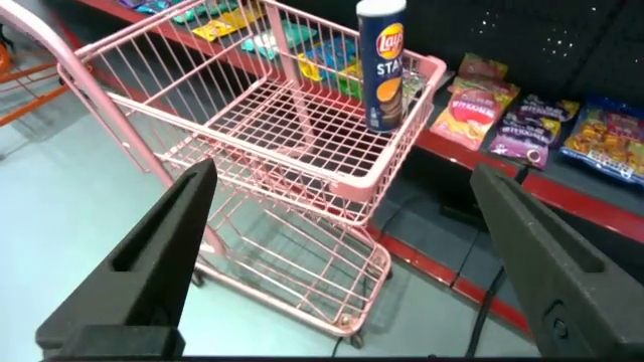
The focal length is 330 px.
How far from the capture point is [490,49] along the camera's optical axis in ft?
2.703

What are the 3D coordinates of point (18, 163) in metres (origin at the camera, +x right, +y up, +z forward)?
(-1.431, 0.112, 1.510)

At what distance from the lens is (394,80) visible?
1.655ft

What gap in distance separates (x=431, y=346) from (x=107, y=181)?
1.421m

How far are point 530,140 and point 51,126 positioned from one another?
2098 millimetres

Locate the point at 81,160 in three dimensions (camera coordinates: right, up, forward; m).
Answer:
(-1.128, 0.124, 1.497)

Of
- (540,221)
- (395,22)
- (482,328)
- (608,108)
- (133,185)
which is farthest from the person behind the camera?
(133,185)

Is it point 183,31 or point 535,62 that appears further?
point 183,31

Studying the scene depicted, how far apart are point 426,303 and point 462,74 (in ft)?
2.200

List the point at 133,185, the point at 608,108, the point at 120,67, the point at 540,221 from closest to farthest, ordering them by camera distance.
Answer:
the point at 540,221 < the point at 608,108 < the point at 133,185 < the point at 120,67

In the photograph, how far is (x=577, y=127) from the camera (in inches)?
26.91

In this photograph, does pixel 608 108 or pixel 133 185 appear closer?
pixel 608 108

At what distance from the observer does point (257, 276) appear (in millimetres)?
1057

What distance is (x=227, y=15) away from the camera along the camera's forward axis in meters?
1.069

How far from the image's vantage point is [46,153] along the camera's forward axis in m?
1.540

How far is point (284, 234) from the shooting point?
3.733 ft

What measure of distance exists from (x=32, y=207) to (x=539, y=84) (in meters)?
1.868

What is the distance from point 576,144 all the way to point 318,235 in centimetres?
74.8

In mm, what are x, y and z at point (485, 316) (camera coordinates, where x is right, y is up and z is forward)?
(452, -361, 903)

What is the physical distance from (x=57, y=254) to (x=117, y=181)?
0.355 m

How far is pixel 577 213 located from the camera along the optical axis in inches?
24.60

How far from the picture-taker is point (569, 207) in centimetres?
62.8

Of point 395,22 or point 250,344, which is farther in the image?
point 250,344
